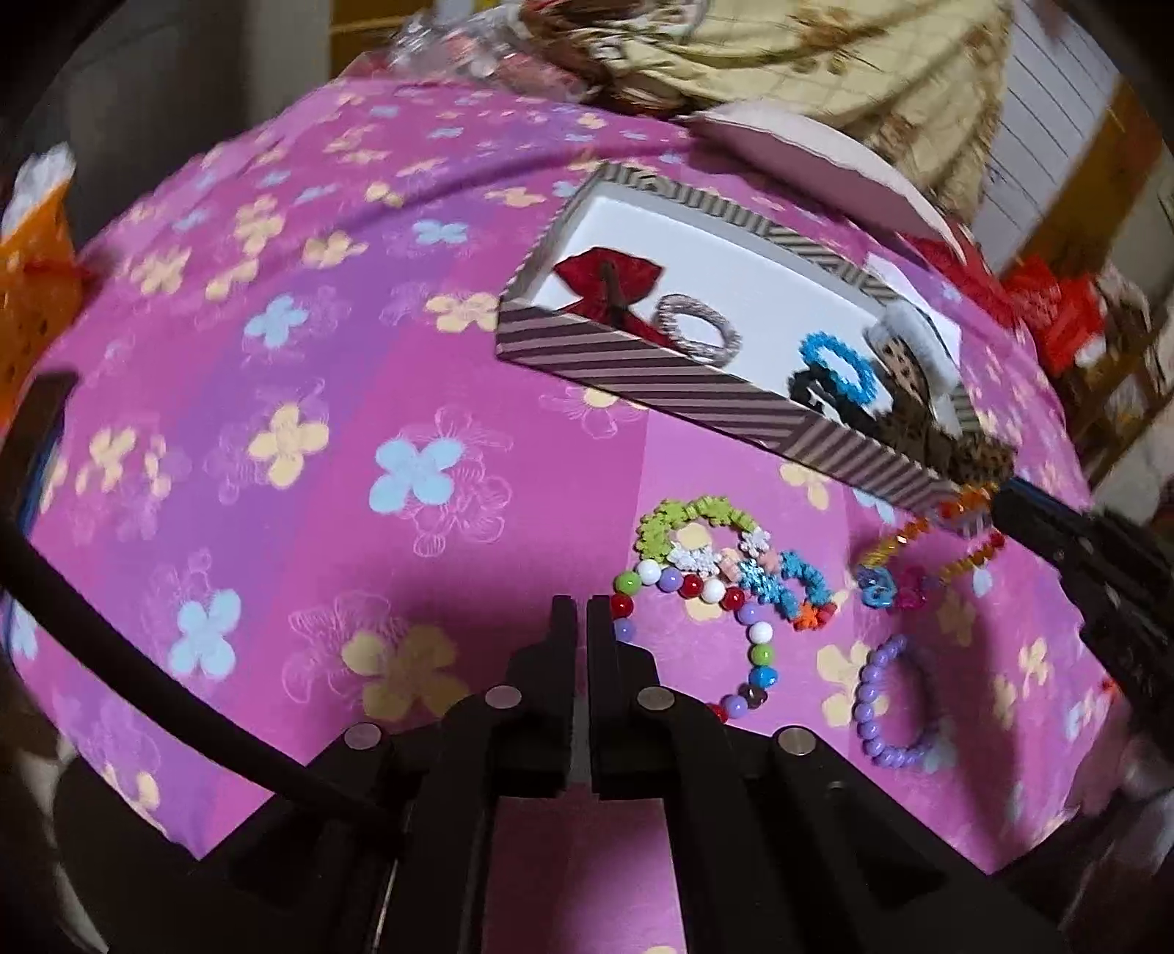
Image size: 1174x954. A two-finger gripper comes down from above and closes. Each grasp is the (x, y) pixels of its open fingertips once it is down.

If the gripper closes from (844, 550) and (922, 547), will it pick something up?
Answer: Yes

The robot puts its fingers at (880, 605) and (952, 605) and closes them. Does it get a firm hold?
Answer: No

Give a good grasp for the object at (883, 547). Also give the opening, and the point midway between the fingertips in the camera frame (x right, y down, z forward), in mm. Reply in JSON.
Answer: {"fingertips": [[877, 522], [896, 573]], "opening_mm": 29, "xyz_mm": [154, 28, 194]}

